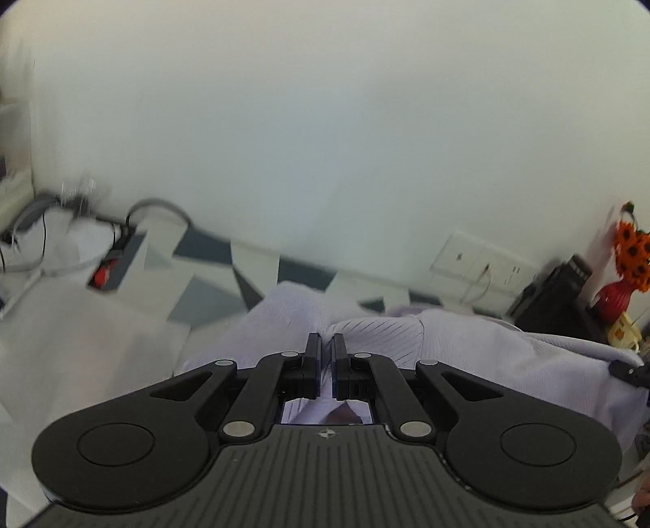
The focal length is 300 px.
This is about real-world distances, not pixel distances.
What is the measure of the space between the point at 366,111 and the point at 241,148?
0.201m

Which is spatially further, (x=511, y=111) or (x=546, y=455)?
(x=511, y=111)

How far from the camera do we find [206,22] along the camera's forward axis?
12.05 inches

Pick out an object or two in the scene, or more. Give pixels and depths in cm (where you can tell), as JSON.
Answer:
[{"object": "power strip", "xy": [114, 260], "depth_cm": 41.9}, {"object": "white sheet", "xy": [73, 345], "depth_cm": 28.2}, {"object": "pale lilac ribbed garment", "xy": [479, 349]}, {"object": "patterned table", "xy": [211, 284], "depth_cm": 45.3}]

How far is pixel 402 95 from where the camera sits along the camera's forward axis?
38.8 cm

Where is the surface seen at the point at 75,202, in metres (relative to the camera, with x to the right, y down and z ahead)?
(-0.476, -0.126, 0.419)

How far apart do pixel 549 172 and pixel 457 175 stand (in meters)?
0.215

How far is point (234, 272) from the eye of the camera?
0.488 metres

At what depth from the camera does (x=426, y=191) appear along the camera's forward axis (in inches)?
19.27

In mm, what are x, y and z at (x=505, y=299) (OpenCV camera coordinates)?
(445, 75, 648)

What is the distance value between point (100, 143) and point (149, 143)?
0.372 feet

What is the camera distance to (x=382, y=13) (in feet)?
1.004

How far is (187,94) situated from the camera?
37.6 centimetres

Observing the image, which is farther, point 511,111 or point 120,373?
point 511,111

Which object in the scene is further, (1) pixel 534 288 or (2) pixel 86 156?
(1) pixel 534 288

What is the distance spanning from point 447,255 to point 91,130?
0.730 m

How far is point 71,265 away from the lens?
1.224 ft

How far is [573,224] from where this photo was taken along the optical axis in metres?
0.518
